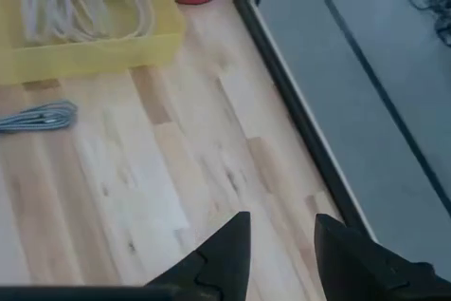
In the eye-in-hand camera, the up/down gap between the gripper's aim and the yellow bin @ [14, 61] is 5.2 centimeters up.
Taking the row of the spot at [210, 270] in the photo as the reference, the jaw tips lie above it.
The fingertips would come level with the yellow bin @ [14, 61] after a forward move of 28.1 centimeters.
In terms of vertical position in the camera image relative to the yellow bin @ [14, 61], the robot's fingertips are further down.
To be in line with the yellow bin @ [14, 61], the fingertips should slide 28.8 centimeters to the left.
